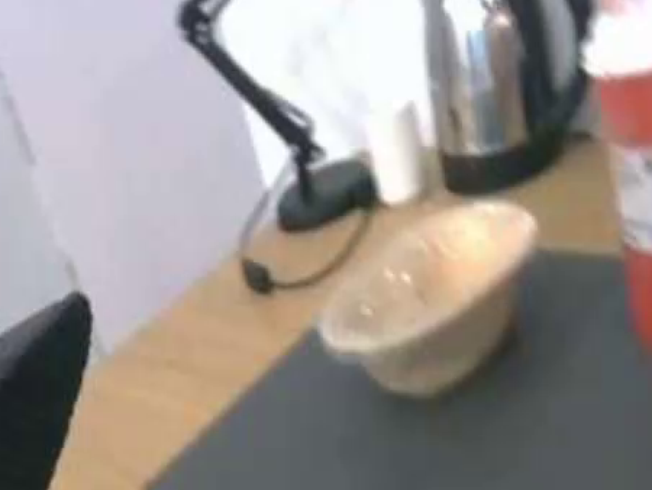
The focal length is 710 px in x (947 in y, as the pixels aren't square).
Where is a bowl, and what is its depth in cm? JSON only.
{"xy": [426, 347], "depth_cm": 54.4}
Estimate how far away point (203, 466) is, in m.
0.625
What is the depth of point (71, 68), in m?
1.234
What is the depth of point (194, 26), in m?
1.012
